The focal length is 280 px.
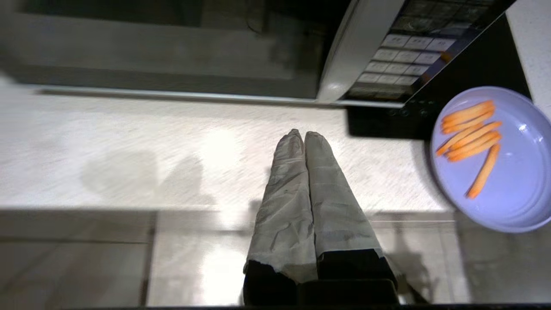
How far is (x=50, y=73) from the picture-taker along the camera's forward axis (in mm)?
350

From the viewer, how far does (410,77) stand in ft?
1.09

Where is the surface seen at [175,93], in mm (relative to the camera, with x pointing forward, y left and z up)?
(375, 133, 88)

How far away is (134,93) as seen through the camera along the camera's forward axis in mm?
378

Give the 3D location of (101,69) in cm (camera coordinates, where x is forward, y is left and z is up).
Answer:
(34.3, 21.4, 11.1)

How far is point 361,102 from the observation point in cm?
37.6

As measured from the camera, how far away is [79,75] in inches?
13.90

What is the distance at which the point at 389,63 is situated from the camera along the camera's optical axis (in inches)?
12.16

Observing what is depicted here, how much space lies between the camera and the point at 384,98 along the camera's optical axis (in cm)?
37.6

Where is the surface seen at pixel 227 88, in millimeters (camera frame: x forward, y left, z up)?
(368, 62, 93)

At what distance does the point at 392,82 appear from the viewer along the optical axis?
343 millimetres

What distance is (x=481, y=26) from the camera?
250mm

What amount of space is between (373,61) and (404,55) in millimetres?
32
